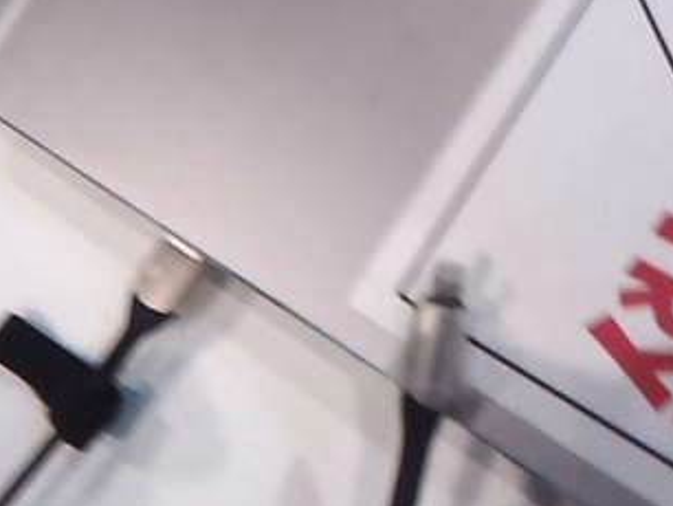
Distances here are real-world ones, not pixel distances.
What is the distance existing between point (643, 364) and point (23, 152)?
0.579ft

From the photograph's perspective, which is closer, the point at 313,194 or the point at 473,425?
the point at 473,425

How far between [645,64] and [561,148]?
0.072 feet

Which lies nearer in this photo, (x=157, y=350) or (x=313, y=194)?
(x=313, y=194)

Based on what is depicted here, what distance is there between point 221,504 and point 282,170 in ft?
0.247

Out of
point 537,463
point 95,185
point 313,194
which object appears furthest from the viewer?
point 95,185

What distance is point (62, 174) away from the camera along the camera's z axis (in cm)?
27.0

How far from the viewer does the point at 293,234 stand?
217 millimetres

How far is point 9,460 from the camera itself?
25.1 cm

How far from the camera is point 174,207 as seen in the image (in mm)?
230

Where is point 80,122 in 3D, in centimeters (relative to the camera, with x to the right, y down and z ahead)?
(-6.5, -3.3, 24.7)

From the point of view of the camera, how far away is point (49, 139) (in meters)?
0.250

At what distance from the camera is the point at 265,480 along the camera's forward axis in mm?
223

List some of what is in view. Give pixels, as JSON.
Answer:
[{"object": "black tie band", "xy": [53, 375]}]

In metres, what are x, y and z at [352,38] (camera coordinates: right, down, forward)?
(0.004, -0.048, 0.224)

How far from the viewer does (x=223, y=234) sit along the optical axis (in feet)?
0.734

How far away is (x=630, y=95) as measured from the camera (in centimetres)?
19.8

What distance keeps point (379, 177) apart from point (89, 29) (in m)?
0.095
